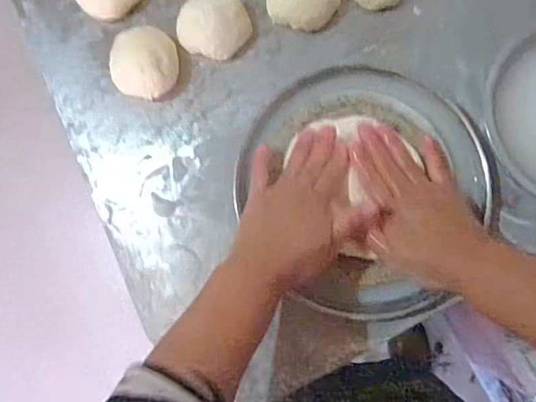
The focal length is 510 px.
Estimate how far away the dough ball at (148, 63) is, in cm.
51.4
